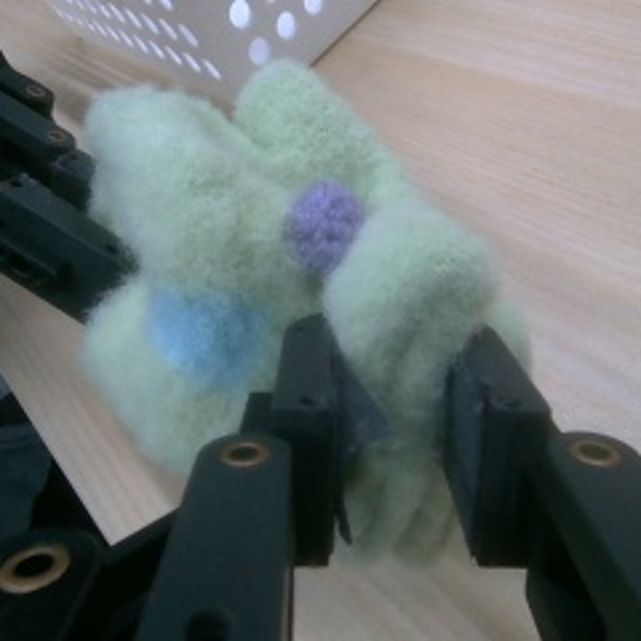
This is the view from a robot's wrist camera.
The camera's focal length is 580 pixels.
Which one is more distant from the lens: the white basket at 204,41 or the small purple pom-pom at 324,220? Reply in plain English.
Of the white basket at 204,41 and the small purple pom-pom at 324,220, the one farther from the camera is the white basket.

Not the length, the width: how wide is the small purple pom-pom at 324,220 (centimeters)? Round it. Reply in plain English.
The small purple pom-pom at 324,220 measures 1cm across.

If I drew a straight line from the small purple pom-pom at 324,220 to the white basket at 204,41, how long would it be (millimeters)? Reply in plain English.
Measured in 3D, the distance from the small purple pom-pom at 324,220 to the white basket at 204,41 is 149mm.

